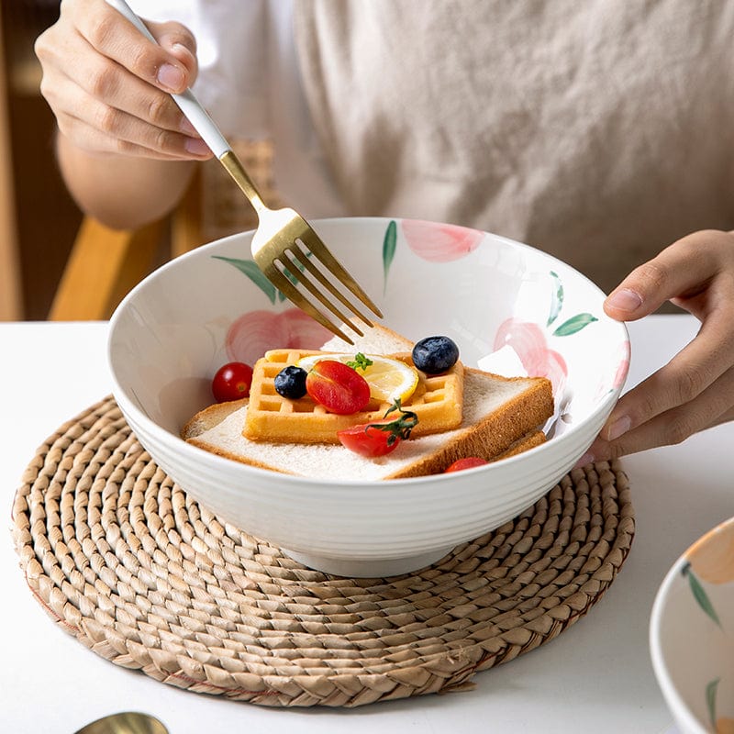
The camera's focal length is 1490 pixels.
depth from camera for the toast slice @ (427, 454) 61.9 centimeters.
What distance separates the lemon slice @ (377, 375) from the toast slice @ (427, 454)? I'd say 5.8 centimeters.
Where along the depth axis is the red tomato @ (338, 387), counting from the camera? About 62.9 centimeters.
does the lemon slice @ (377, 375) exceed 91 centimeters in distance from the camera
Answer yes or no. no
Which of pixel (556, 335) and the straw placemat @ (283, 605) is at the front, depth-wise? I'd say the straw placemat @ (283, 605).
